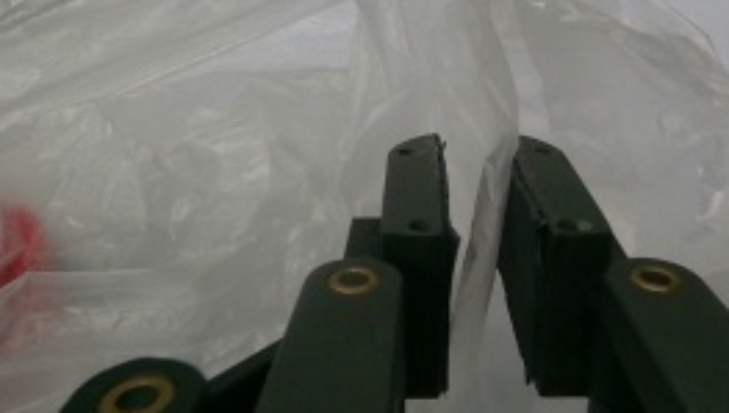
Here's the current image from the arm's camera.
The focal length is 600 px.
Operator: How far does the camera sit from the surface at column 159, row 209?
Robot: Somewhere near 0.199 m.
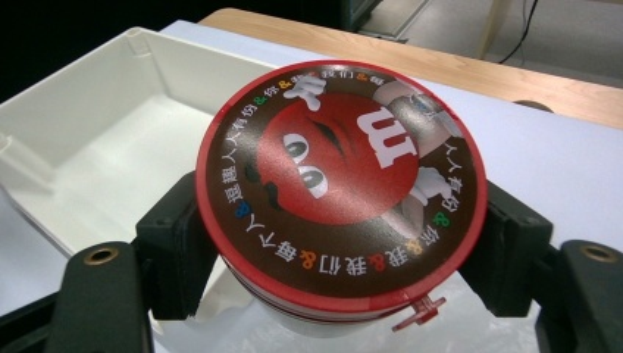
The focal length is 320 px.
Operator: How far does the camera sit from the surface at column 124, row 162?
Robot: Somewhere near 0.341 m.
